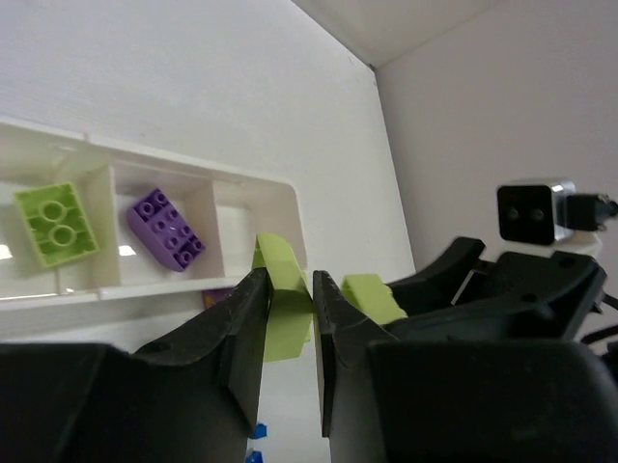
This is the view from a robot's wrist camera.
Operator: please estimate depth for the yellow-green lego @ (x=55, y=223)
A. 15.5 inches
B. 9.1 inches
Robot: B
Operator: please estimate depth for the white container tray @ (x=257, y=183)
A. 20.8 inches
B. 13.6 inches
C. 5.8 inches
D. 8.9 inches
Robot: B
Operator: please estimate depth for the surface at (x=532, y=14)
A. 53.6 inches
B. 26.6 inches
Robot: B
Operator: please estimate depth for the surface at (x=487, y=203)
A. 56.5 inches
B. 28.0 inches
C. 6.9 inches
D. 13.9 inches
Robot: B
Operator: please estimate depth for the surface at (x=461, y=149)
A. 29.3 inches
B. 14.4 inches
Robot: A
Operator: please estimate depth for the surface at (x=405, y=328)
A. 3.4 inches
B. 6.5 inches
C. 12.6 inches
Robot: B
